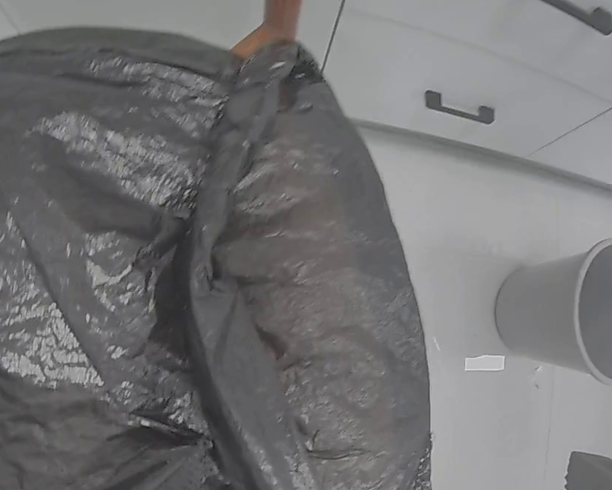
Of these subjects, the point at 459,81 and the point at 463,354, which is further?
the point at 463,354

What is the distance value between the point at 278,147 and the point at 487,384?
63.7 centimetres

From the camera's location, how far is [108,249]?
164 mm

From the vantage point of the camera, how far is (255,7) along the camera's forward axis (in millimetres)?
372

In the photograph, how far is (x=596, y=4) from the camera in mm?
262

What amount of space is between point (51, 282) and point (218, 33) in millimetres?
363

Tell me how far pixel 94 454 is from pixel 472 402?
26.08 inches

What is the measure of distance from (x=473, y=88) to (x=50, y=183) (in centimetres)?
46.9

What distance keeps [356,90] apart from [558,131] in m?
0.32

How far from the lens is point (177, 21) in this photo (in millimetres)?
400

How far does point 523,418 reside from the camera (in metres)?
0.64

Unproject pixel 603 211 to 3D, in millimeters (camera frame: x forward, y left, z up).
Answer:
(746, -701, 92)

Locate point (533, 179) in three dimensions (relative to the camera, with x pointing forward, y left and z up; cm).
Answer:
(73.2, -48.4, 15.0)

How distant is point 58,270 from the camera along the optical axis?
0.522 feet

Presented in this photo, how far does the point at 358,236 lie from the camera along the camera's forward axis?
225 mm

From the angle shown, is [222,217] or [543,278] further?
[543,278]

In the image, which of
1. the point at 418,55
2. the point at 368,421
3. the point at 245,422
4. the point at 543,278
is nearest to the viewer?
the point at 245,422

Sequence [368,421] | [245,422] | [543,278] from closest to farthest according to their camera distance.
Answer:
[245,422] < [368,421] < [543,278]

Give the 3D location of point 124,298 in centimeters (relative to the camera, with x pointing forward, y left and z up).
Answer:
(16.4, 8.0, -2.2)

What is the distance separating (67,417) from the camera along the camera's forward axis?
155 millimetres

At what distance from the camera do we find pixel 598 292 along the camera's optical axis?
58.5cm

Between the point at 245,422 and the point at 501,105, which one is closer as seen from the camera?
the point at 245,422

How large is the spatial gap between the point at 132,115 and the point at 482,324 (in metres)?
0.67
